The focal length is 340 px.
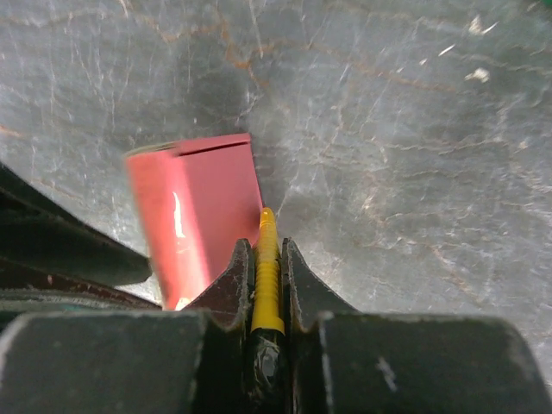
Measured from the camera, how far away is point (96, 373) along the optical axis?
0.031 metres

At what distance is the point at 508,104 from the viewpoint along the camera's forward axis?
7.23 inches

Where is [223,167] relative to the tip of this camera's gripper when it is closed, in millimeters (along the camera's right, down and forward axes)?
(-24, -39, 28)

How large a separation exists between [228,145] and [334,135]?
0.063m

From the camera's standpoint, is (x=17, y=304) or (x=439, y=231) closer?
(x=17, y=304)

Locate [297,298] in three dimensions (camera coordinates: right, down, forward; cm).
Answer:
(0.6, 2.3, 8.5)

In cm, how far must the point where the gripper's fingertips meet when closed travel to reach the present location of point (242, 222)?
4.2

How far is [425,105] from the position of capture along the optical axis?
191mm

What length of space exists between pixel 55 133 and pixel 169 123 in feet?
0.283

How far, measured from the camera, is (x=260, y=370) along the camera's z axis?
0.248 feet

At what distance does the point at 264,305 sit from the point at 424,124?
0.153m

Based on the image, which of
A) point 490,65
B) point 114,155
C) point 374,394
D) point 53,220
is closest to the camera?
point 374,394

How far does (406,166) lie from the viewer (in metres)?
0.200

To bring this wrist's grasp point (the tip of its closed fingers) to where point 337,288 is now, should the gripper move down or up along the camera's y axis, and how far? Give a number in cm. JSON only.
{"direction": "down", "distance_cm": 3.6}

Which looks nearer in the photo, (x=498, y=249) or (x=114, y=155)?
(x=498, y=249)

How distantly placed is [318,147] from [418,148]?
58mm

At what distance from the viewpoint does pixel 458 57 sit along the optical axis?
18.2 cm

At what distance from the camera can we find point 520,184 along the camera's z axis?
0.628 feet

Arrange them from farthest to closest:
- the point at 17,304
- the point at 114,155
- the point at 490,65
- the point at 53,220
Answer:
the point at 114,155 > the point at 490,65 > the point at 53,220 > the point at 17,304

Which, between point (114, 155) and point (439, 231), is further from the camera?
point (114, 155)

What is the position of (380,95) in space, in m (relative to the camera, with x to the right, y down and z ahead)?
(0.061, -0.065, 0.193)

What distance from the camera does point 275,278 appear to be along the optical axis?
11.2cm

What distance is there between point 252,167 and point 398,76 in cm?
9.9

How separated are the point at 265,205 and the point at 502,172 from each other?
0.463 ft

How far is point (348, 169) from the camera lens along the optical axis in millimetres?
206

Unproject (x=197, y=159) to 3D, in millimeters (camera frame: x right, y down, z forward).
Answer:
(-35, -22, 154)

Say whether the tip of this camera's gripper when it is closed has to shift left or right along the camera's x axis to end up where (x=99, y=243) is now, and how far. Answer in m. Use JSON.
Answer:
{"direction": "left", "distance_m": 0.071}
